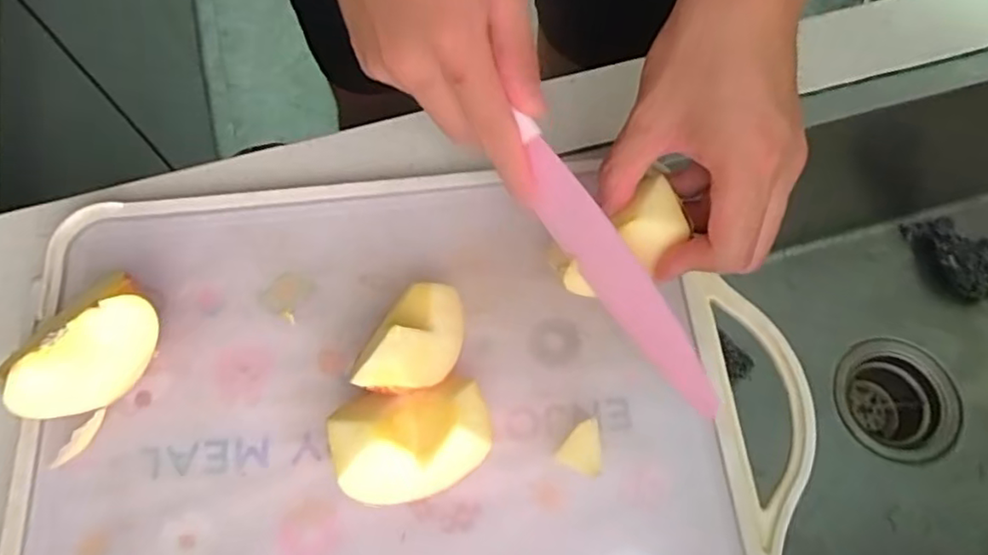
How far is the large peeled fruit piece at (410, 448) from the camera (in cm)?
31.0
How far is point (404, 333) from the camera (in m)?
0.302
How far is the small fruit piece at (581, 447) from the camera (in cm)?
32.1
